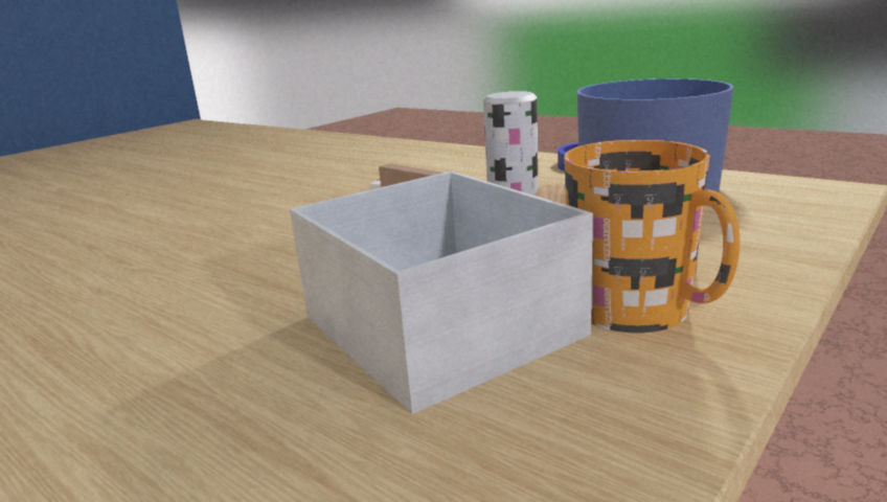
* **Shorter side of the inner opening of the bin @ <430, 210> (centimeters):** 13.9
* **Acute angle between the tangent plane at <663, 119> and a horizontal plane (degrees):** 88
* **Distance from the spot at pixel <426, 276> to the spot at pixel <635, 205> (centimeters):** 14.8
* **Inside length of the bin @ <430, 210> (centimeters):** 15.6
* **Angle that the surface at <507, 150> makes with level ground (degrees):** 90
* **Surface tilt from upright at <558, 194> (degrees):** 90
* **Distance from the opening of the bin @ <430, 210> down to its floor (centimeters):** 8.6
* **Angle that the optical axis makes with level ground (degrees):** 21
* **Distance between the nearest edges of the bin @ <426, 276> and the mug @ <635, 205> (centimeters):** 0.6
